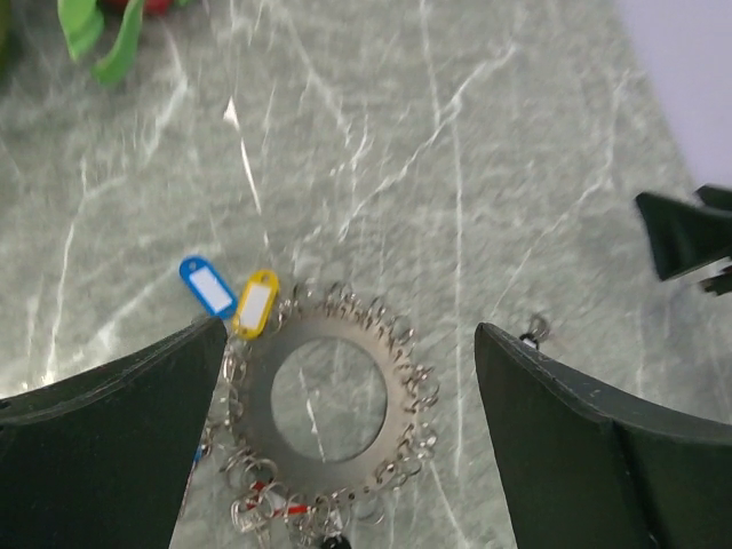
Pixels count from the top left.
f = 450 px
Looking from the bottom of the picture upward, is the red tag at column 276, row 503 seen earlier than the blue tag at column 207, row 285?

Yes

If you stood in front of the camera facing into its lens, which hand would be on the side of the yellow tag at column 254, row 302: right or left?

Right

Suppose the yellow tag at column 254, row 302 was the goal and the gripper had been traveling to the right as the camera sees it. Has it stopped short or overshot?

Overshot

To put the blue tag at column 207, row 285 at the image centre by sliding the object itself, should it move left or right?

Right

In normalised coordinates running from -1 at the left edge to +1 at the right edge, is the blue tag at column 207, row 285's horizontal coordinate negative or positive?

Negative

